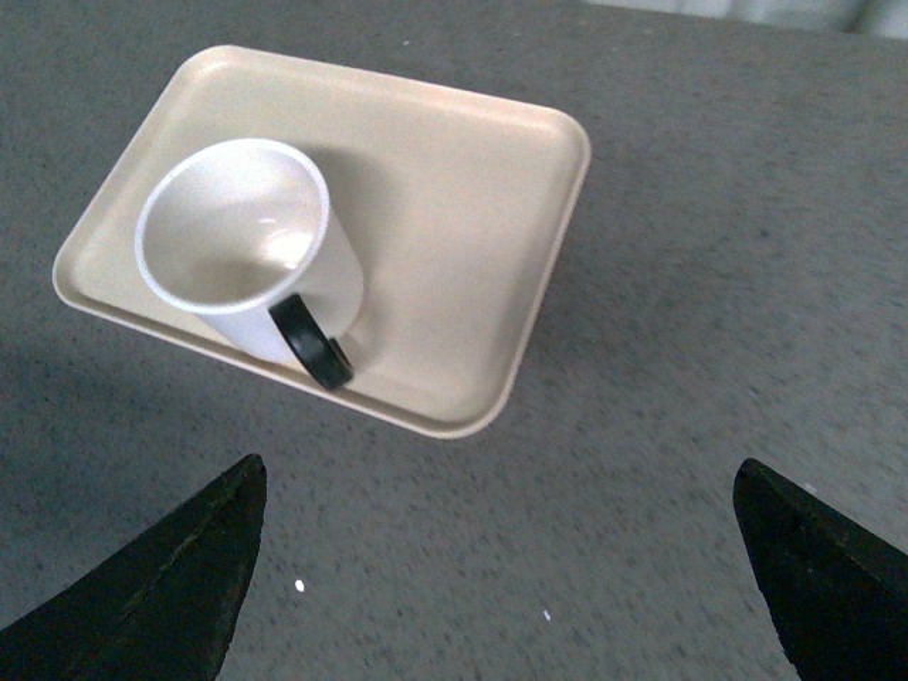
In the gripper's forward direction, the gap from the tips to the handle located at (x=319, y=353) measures 15 centimeters.
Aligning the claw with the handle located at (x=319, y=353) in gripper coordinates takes 7 centimeters left and 6 centimeters down.
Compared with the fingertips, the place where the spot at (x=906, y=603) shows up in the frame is lower.
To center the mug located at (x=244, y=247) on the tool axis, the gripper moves 14 centimeters left and 5 centimeters down.
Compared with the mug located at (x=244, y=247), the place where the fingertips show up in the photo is lower.
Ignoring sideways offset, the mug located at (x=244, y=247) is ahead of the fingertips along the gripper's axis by 25 centimeters.
